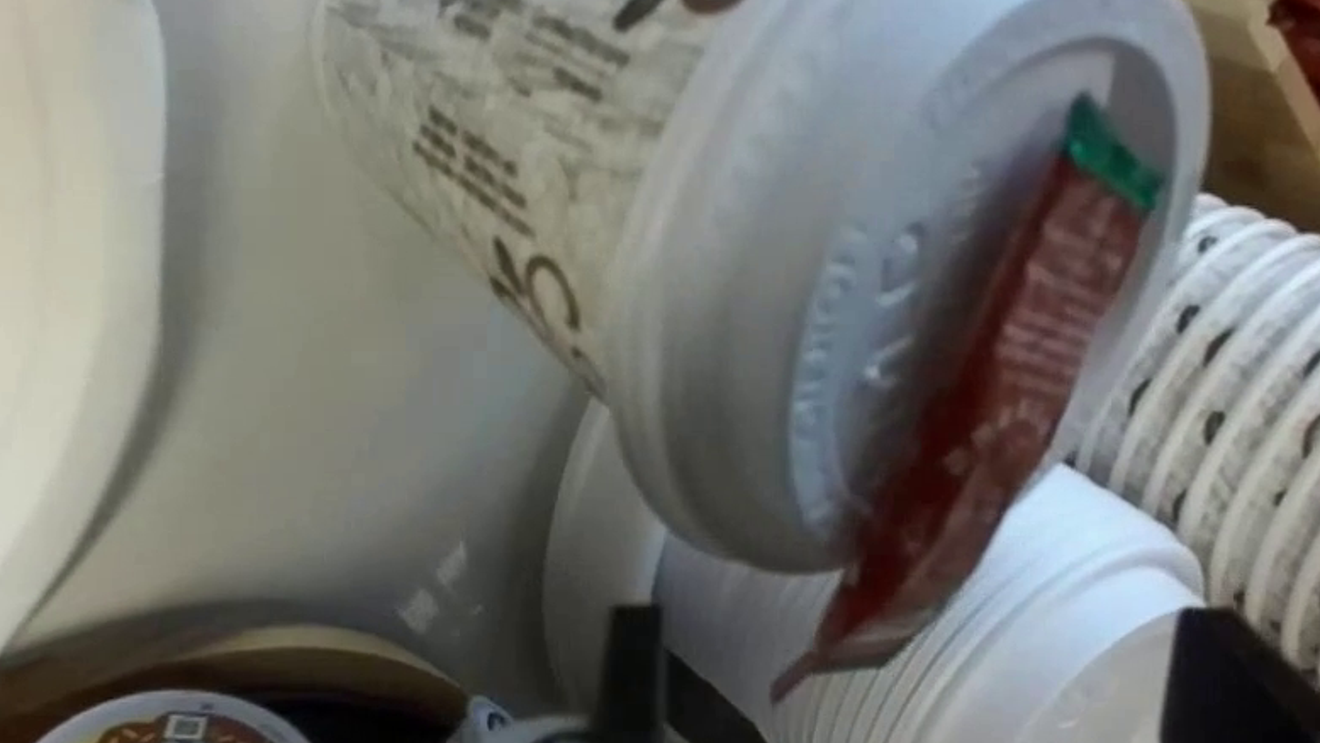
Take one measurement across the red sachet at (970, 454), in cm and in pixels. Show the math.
True size ≈ 7.5 cm
Edge pixels: (862, 666), (1128, 147)
Size in pixels = sqrt((1128 - 862)^2 + (666 - 147)^2) = 583 px
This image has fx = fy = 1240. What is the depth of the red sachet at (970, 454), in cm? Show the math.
Depth = focal length * true size / size in pixels = 1240 * 7.5 / 583 = 16.0 cm
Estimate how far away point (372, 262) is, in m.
0.232
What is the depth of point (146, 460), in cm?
22.1
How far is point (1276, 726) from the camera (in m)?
0.134
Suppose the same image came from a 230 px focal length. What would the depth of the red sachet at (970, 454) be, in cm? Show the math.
Depth = focal length * true size / size in pixels = 230 * 7.5 / 583 = 3.0 cm
